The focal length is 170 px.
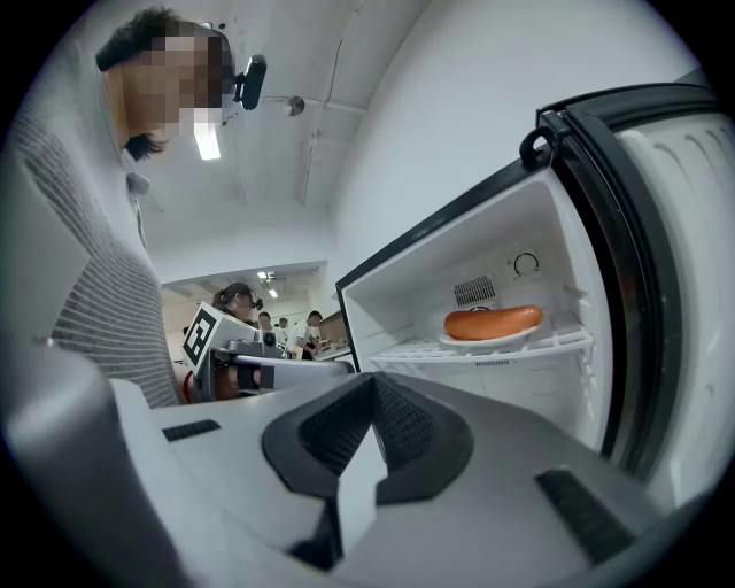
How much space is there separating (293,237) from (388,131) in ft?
6.516

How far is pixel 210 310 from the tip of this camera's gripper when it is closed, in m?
0.162

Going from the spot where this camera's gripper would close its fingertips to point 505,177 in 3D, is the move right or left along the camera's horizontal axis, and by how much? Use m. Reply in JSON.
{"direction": "right", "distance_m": 0.135}

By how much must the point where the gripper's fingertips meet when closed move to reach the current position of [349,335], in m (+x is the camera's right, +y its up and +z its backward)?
(-0.041, -0.048, -0.264)

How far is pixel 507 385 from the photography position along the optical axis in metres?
0.296

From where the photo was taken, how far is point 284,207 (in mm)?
2513

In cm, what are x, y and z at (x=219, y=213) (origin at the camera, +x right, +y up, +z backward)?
(-232.2, 117.7, -203.0)

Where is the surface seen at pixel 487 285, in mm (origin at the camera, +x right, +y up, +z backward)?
(247, 9, -330)

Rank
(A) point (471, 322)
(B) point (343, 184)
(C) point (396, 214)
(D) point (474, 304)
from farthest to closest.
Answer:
(B) point (343, 184) > (C) point (396, 214) > (D) point (474, 304) > (A) point (471, 322)

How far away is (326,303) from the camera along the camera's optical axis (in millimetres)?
3074

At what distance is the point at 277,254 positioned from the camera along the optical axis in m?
2.359

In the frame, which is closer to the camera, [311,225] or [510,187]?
[510,187]

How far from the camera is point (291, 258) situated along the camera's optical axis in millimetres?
2440

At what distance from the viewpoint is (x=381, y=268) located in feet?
0.892

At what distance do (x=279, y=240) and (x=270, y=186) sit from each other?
870 mm

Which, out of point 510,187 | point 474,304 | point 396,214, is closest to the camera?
point 510,187

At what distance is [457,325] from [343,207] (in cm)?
233.3

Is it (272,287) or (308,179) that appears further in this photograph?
(272,287)

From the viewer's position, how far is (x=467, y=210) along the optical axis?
6.23 inches

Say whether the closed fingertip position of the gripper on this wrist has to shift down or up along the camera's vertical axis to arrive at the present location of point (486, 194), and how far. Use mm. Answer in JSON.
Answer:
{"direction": "up", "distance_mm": 147}

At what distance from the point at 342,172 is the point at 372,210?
3.329 feet

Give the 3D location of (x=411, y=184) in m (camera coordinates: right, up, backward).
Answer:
(0.279, 0.732, -1.082)

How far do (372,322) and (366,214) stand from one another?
1579 millimetres

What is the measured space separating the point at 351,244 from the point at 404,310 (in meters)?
1.817

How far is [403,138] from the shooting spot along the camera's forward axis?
1026 millimetres

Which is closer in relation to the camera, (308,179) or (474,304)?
(474,304)

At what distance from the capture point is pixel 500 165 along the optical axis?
0.552 meters
